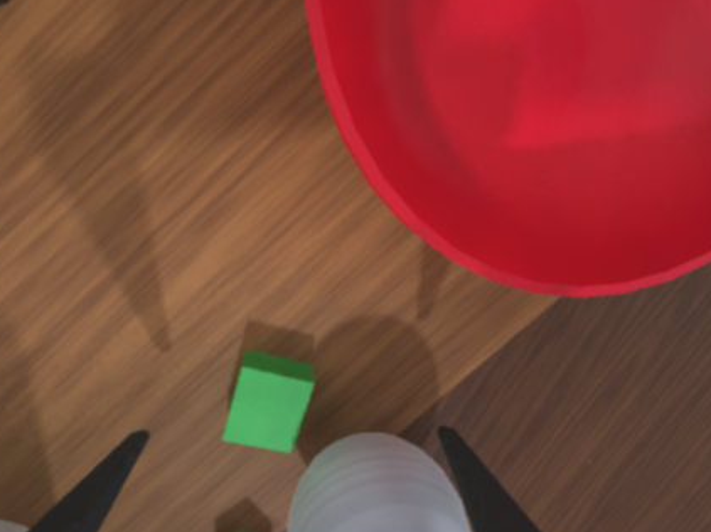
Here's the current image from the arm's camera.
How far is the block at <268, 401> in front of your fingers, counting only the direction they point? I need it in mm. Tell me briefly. Approximately 14mm.
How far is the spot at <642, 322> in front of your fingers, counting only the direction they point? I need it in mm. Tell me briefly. Approximately 48mm.
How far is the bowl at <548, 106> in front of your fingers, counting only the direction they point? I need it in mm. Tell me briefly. Approximately 50mm.
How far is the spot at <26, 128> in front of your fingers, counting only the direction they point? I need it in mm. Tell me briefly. Approximately 35mm.
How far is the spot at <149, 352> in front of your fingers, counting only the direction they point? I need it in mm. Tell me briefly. Approximately 27mm.
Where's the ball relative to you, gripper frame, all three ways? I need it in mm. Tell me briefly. 26mm to the right, 13mm down and 23mm back from the fingertips.
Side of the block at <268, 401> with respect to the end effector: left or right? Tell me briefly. Left for the block at <268, 401>.
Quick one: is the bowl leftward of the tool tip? No
